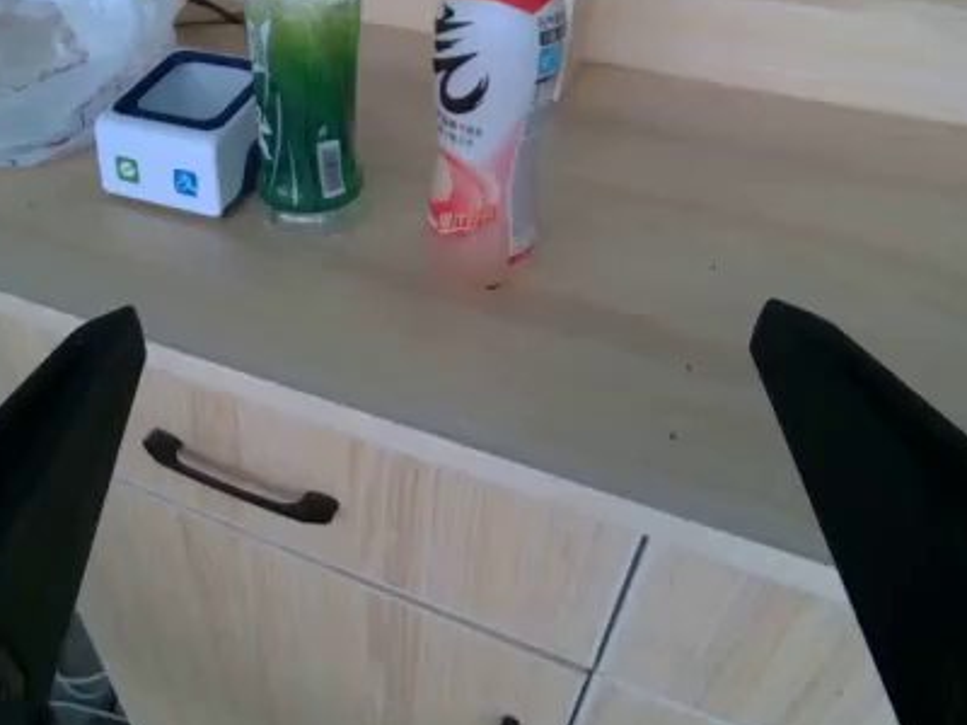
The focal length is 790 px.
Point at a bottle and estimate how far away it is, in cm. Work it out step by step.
Location: (499, 61)
Opposite edges: (438, 102), (546, 109)
Span in pixels = √((546 − 438)² + (109 − 102)²) = 108 px
Actual span ≈ 5.5 cm
Distance from the camera = focal length × actual span ÷ span in pixels = 790 × 5.5 ÷ 108 = 40.2 cm
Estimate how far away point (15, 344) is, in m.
0.502
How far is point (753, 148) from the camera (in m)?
0.623
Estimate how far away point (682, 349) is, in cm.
45.4
